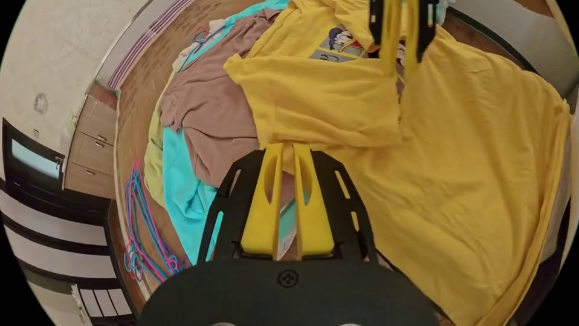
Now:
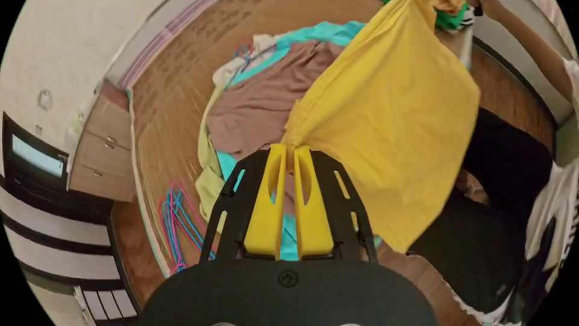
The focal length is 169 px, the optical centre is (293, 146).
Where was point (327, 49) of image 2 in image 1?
[263, 16]
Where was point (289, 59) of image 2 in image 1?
[231, 33]
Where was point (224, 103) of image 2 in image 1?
[175, 83]
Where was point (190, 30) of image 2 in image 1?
[171, 28]
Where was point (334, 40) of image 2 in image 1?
[272, 7]
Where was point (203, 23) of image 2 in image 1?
[182, 20]
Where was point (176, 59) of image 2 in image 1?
[155, 55]
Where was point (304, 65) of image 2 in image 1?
[243, 36]
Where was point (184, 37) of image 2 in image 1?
[166, 35]
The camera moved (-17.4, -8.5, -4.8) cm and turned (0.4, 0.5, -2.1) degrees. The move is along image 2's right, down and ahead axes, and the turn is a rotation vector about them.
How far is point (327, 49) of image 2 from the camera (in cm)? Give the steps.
Match in image 1: (263, 16)
Lens distortion: too large to triangulate
Depth ≈ 44.1 cm
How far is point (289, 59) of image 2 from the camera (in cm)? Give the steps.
Match in image 1: (231, 33)
Lens distortion: too large to triangulate
Depth ≈ 49.9 cm
